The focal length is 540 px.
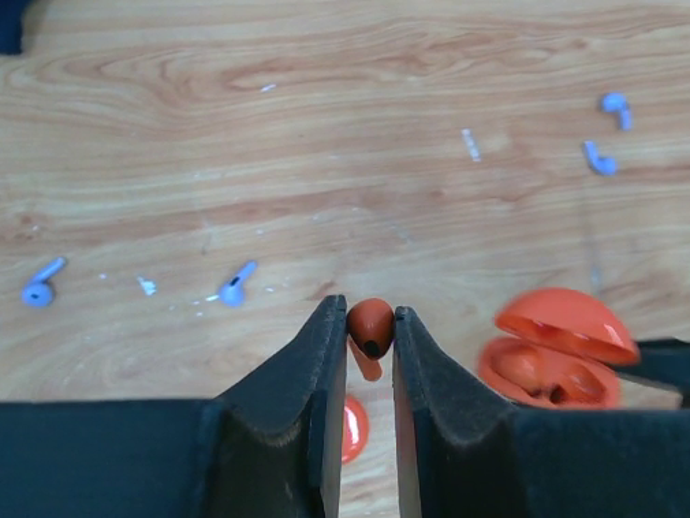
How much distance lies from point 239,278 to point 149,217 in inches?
2.84

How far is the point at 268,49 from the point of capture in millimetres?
381

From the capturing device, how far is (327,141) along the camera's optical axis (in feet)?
1.260

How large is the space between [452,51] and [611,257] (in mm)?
207

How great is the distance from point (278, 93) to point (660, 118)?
321mm

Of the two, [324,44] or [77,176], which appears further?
[324,44]

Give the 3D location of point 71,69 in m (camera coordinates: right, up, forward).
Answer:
(-0.181, 0.126, 0.358)

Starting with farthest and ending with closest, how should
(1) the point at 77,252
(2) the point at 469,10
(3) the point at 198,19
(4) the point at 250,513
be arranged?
(2) the point at 469,10 > (3) the point at 198,19 > (1) the point at 77,252 > (4) the point at 250,513

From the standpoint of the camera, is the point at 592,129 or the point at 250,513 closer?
the point at 250,513

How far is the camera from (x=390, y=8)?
400 millimetres

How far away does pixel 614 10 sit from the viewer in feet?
1.428

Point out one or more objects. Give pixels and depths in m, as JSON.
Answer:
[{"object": "tiny glossy orange-red plastic earbud", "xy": [370, 323], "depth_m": 0.136}, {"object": "wood-grain table", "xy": [336, 82], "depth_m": 0.389}]

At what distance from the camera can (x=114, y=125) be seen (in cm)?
36.0

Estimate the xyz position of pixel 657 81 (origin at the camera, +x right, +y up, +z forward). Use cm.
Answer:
(26.8, 15.2, 43.8)

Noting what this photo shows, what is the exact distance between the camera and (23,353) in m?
0.341

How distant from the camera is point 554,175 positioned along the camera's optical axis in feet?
1.357

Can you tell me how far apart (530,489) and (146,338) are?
0.354 meters

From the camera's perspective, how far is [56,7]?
1.176ft
